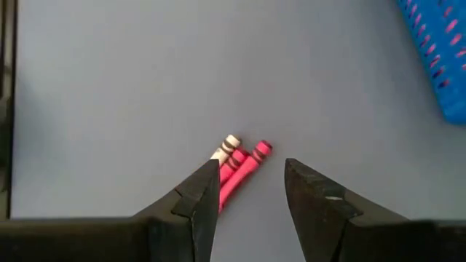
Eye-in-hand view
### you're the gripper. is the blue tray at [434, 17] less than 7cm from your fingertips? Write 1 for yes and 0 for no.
0

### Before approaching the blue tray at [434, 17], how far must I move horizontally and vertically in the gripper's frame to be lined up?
9.7cm right, 6.8cm up

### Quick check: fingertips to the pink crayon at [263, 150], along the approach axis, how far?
3.4cm

